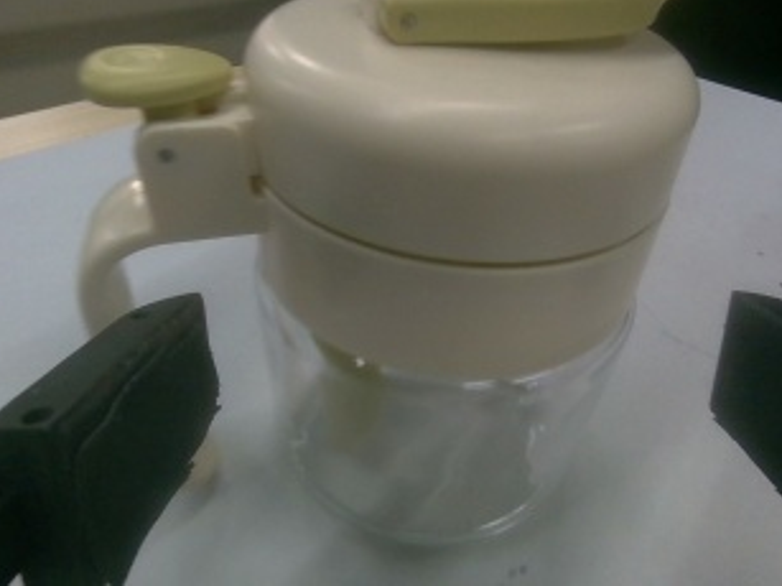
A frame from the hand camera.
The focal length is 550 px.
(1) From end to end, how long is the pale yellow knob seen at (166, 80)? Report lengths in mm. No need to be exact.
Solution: 19
